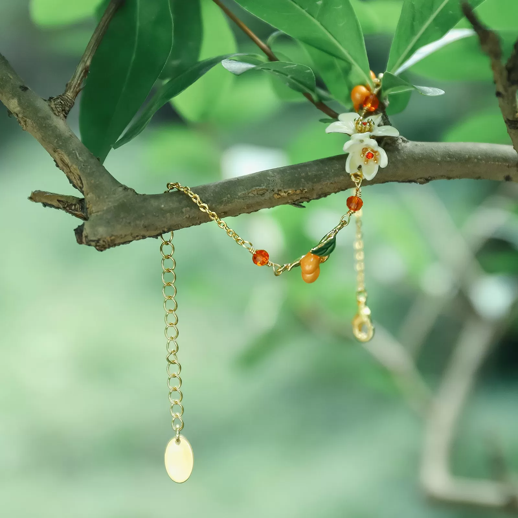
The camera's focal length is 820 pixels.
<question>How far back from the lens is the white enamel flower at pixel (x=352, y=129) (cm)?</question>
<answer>16.2 cm</answer>
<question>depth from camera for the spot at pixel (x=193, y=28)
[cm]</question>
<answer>17.9 cm</answer>
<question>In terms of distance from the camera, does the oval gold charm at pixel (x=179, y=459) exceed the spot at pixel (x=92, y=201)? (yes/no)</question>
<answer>yes</answer>
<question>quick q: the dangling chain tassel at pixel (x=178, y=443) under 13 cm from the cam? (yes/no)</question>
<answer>no</answer>
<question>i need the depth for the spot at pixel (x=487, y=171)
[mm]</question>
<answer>164 mm</answer>
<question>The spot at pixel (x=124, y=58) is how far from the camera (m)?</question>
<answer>0.168 m</answer>
